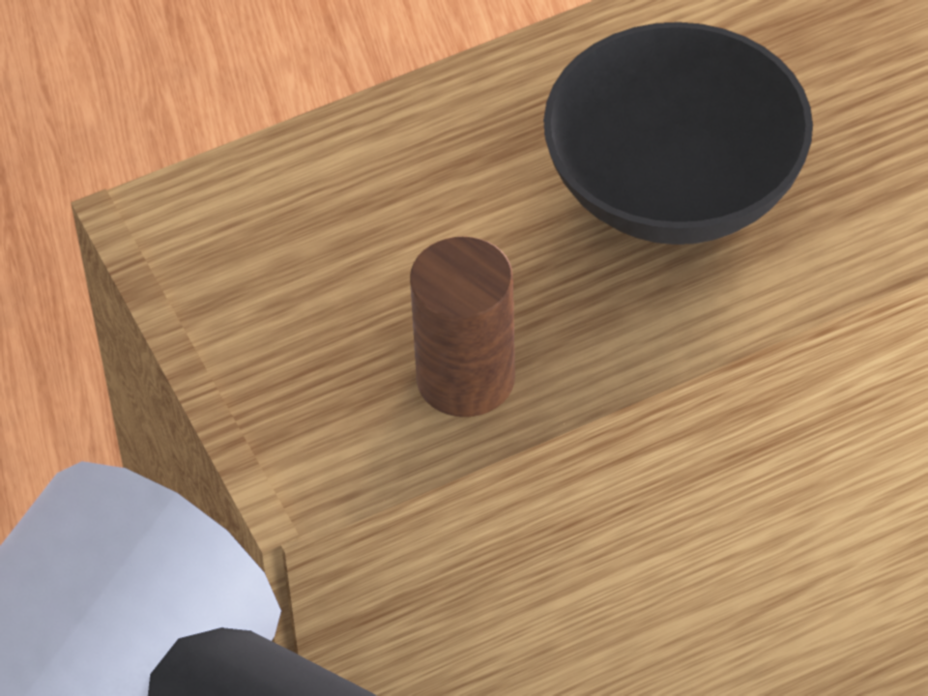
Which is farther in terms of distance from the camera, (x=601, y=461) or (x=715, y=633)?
(x=715, y=633)

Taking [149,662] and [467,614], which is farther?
[467,614]

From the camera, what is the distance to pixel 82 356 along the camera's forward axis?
9.029 feet

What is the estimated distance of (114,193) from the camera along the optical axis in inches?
52.22

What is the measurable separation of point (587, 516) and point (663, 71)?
0.609 feet

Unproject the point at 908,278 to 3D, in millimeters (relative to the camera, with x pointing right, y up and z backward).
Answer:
(176, 27, -1290)

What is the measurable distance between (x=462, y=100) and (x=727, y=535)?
21.4 cm

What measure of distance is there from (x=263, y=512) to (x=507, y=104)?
0.728ft

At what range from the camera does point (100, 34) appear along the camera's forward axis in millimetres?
2967

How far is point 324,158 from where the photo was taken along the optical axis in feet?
4.379

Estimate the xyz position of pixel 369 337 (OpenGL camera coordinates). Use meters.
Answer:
(-0.037, 0.004, -1.280)

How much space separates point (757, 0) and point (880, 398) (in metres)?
0.178

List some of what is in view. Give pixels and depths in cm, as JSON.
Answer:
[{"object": "bowl", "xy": [678, 130], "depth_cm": 133.3}]

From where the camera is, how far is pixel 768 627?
145.2 centimetres

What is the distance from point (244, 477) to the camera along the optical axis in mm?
1242

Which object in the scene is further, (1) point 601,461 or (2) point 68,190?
(2) point 68,190

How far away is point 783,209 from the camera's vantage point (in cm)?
131.3

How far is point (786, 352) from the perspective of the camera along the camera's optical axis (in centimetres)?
128.2
